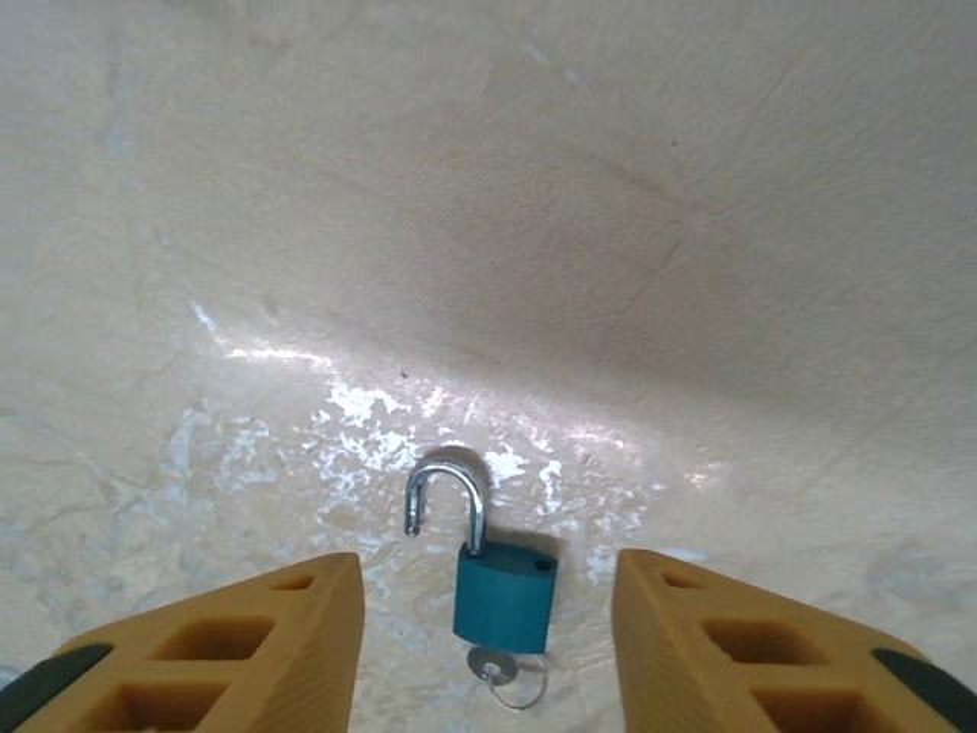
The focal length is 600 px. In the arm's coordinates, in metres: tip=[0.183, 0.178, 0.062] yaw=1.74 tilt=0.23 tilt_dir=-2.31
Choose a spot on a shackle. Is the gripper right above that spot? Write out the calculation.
Shackle: at (478, 510)
Where the gripper would land: (522, 443)
Offset right in the picture ≈ -0.011 m
Offset up in the picture ≈ -0.017 m
Picture right, in the arm's axes = (cos(yaw), sin(yaw)) = (cos(1.74), sin(1.74)) = (-0.168, 0.986)
Picture up, in the arm's axes = (-sin(yaw), cos(yaw)) = (-0.986, -0.168)
Move = offset right · picture right + offset up · picture up = -0.011 · (-0.168, 0.986) + (-0.017) · (-0.986, -0.168) = (0.019, -0.008) m
New position = tip + move = (0.183, 0.178) + (0.019, -0.008) = (0.202, 0.170) m
Distance to move = √(0.019² + (-0.008)²) = 0.021 m
Lined up (within 0.02 m)? 0.021 ≥ 0.02, so no
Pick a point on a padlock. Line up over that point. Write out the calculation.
Padlock: at (504, 588)
Where the gripper would land: (522, 443)
Offset right in the picture ≈ -0.003 m
Offset up in the picture ≈ -0.034 m
Picture right, in the arm's axes = (cos(yaw), sin(yaw)) = (cos(1.74), sin(1.74)) = (-0.168, 0.986)
Picture up, in the arm's axes = (-sin(yaw), cos(yaw)) = (-0.986, -0.168)
Move = offset right · picture right + offset up · picture up = -0.003 · (-0.168, 0.986) + (-0.034) · (-0.986, -0.168) = (0.034, 0.003) m
New position = tip + move = (0.183, 0.178) + (0.034, 0.003) = (0.217, 0.181) m
Distance to move = √(0.034² + 0.003²) = 0.034 m
Lined up before moving (within 0.02 m)? 0.034 ≥ 0.02, so no
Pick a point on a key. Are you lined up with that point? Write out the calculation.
Key: at (504, 672)
Where the gripper would land: (522, 443)
Offset right in the picture ≈ -0.004 m
Offset up in the picture ≈ -0.066 m
Picture right, in the arm's axes = (cos(yaw), sin(yaw)) = (cos(1.74), sin(1.74)) = (-0.168, 0.986)
Picture up, in the arm's axes = (-sin(yaw), cos(yaw)) = (-0.986, -0.168)
Move = offset right · picture right + offset up · picture up = -0.004 · (-0.168, 0.986) + (-0.066) · (-0.986, -0.168) = (0.066, 0.007) m
New position = tip + move = (0.183, 0.178) + (0.066, 0.007) = (0.249, 0.185) m
Distance to move = √(0.066² + 0.007²) = 0.066 m
Lined up (within 0.02 m)? 0.066 ≥ 0.02, so no
